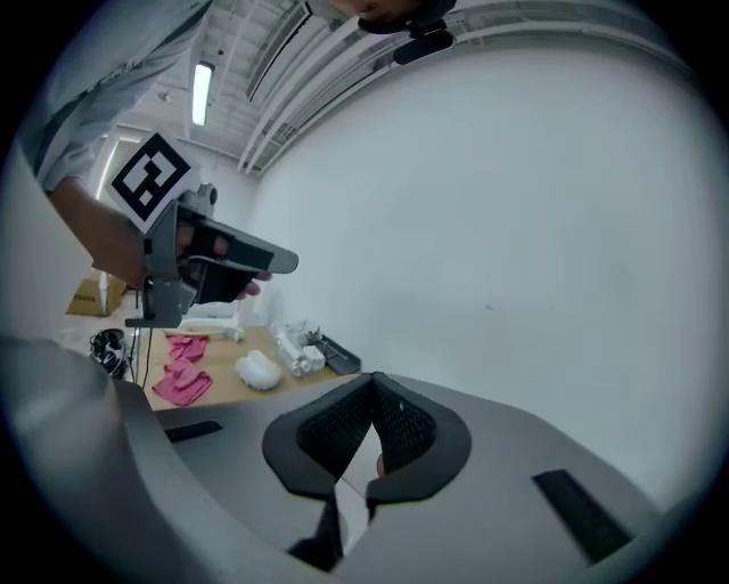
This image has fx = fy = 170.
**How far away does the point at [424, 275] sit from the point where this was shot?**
The point at [424, 275] sits 21.4 inches from the camera.

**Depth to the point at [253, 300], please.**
The image puts the point at [253, 300] at a depth of 44.6 inches.

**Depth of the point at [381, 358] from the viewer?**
Measured from the camera, the point at [381, 358] is 24.5 inches away.

